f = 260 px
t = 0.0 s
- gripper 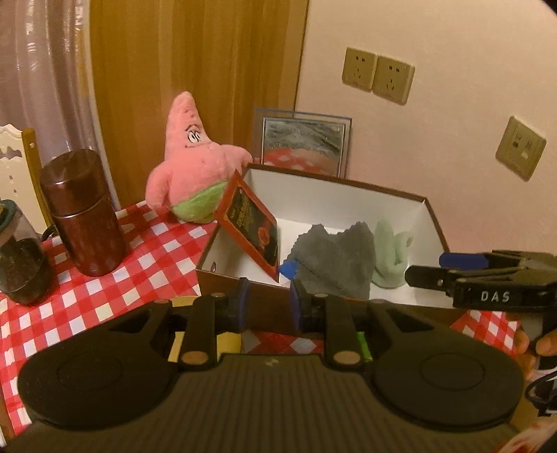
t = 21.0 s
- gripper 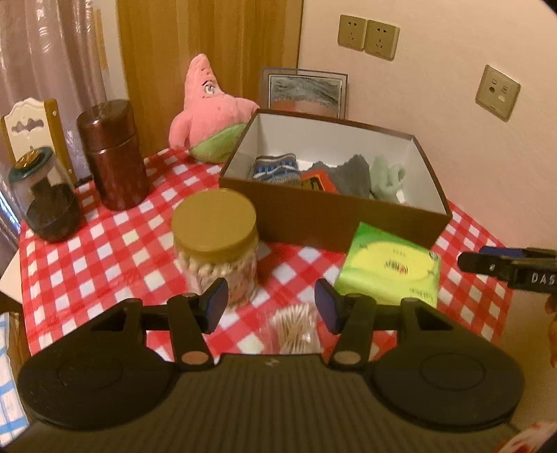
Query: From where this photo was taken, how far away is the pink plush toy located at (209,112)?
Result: That's 481 mm.
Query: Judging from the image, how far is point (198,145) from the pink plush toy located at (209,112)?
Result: They're about 72 mm apart.
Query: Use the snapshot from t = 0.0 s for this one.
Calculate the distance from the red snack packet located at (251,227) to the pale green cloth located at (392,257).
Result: Roughly 222 mm.
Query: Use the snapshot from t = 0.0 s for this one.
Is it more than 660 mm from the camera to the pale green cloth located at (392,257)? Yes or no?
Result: No
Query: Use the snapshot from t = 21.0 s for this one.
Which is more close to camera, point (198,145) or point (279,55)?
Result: Point (198,145) is nearer.
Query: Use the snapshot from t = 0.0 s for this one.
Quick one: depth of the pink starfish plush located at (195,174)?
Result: It's about 427 mm away.
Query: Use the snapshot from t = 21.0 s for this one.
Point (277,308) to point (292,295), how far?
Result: It's about 30 mm.
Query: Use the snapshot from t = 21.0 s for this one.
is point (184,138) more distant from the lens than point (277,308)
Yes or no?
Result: Yes
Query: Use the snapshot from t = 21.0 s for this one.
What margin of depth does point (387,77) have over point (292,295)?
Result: It's 155 mm deeper.
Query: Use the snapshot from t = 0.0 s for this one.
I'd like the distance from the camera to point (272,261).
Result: Approximately 416 mm.
